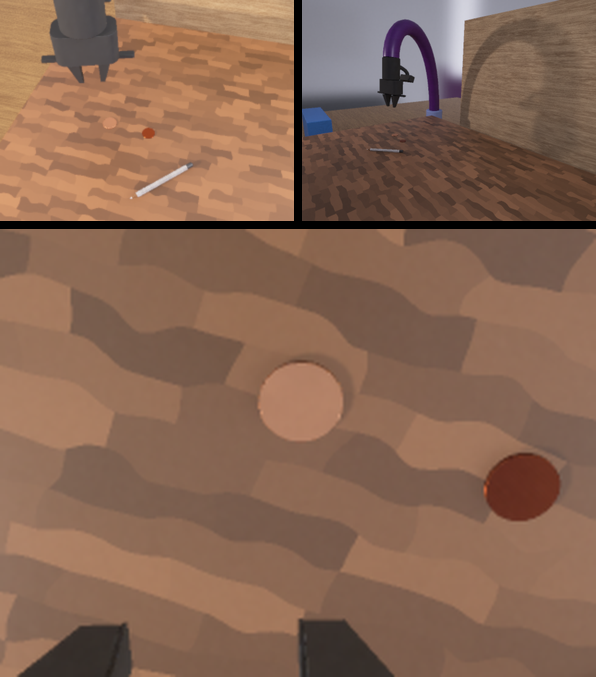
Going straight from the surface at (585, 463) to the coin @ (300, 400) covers 0.086 m.
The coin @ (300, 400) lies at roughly 0.205 m from the camera.
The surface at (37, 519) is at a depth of 0.221 m.
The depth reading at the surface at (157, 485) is 0.217 m.
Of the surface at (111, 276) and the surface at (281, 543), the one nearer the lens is the surface at (111, 276).
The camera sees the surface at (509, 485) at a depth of 0.217 m.
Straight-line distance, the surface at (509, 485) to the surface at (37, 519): 0.143 m.
